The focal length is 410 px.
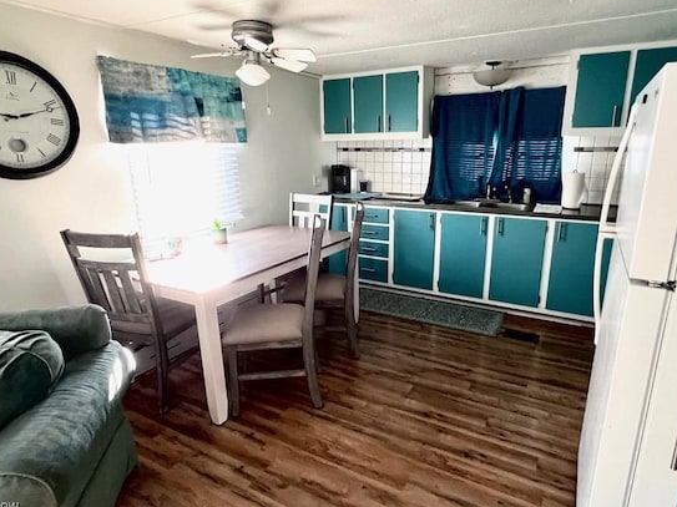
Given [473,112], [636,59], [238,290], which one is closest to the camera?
[238,290]

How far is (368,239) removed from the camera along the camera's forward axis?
4.07m

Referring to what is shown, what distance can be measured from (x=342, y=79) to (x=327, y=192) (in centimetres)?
116

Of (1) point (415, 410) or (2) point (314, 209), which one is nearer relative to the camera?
(1) point (415, 410)

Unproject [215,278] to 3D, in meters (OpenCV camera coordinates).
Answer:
(-0.63, 0.13, 2.14)

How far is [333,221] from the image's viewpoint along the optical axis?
4.20 metres

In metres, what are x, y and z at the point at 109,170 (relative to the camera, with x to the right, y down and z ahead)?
(-1.38, -0.50, 2.51)

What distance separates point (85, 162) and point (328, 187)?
257 centimetres

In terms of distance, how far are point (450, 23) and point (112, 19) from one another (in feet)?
6.28

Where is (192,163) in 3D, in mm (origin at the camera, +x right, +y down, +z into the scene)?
(-1052, -649, 3012)

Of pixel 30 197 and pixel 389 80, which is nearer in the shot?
pixel 30 197

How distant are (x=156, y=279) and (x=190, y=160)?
118cm

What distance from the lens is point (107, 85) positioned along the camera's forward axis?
241cm

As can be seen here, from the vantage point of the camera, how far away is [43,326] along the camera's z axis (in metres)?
1.63

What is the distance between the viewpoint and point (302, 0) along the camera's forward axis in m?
2.01

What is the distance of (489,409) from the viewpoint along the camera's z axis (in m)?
2.27

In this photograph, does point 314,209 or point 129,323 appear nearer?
point 129,323

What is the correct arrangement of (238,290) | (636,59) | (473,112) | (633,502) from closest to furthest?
(633,502) < (238,290) < (636,59) < (473,112)

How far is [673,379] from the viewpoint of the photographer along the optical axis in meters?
1.04

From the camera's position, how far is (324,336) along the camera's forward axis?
10.6ft

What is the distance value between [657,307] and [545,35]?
235 centimetres

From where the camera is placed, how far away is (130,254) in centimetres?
266

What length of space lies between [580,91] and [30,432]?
12.3 ft
